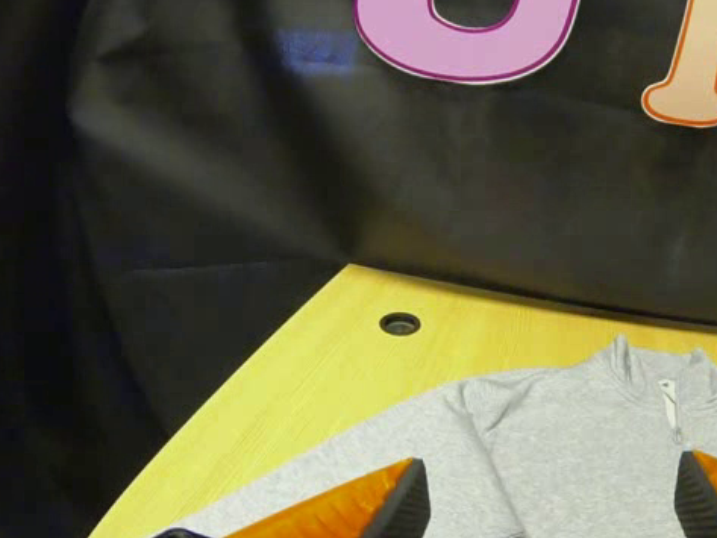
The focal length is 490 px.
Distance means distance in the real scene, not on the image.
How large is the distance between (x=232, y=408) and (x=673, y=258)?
22.90 inches

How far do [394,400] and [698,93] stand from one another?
525 millimetres

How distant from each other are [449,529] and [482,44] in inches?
22.03

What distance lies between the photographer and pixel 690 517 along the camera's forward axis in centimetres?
9.9

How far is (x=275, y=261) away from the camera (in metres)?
0.756

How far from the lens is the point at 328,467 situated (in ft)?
1.356

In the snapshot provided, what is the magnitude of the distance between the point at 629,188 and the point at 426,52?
319 mm

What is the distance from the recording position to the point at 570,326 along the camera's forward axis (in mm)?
606

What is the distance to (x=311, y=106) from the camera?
637 mm

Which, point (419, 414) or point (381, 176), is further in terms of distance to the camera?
point (381, 176)

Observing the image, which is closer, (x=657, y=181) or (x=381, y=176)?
(x=657, y=181)

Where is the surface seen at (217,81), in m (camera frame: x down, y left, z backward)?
(-0.288, 0.227, -0.636)

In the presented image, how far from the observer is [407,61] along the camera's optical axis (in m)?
0.551

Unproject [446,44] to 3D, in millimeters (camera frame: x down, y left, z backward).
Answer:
(-301, -83, -518)

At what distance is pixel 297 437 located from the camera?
0.467 m

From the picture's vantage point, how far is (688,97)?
0.422m

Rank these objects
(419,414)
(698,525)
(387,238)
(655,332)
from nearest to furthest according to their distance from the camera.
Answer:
1. (698,525)
2. (419,414)
3. (655,332)
4. (387,238)

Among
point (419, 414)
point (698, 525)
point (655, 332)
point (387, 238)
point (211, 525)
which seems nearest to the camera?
point (698, 525)

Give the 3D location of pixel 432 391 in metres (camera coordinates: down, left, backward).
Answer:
(0.146, -0.072, -0.495)

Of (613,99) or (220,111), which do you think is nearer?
(613,99)

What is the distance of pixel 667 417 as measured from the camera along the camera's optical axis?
1.388ft

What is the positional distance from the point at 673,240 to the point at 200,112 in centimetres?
68.9

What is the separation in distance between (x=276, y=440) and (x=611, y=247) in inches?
19.06
